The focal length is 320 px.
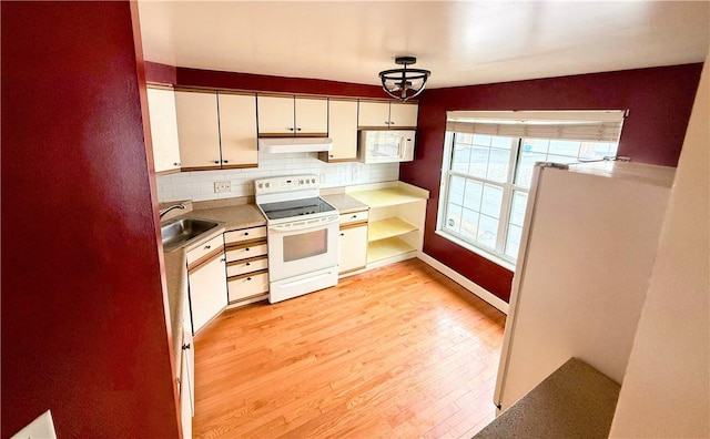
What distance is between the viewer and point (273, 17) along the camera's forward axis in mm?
1263

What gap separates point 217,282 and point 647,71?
3577 millimetres

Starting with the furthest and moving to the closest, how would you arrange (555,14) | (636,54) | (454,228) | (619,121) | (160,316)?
(454,228) → (619,121) → (636,54) → (555,14) → (160,316)

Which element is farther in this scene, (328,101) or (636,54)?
(328,101)

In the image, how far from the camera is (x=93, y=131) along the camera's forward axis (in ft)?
1.90

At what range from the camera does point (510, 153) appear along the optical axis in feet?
10.3

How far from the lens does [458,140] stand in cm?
372

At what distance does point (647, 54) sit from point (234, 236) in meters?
3.13

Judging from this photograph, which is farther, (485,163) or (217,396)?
(485,163)

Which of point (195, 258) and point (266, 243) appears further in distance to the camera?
point (266, 243)

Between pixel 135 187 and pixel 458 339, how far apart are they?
9.41ft

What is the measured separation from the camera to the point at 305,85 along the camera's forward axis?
3.29m

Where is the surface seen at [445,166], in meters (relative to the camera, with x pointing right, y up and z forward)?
(1.09, 0.64, 3.83)

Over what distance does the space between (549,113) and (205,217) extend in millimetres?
3181

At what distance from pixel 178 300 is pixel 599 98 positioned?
10.1 feet

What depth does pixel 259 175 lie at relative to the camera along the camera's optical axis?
3.48 metres

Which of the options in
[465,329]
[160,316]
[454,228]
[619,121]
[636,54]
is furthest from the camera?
[454,228]

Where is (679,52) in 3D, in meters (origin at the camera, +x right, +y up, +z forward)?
(1.65, 0.85, 1.61)

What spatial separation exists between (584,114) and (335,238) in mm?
2431

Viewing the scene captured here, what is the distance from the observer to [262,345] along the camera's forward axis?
275cm

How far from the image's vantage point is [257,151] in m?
3.18

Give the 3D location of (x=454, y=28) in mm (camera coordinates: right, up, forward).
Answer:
(408, 787, 1308)

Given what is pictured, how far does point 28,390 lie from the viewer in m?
0.58
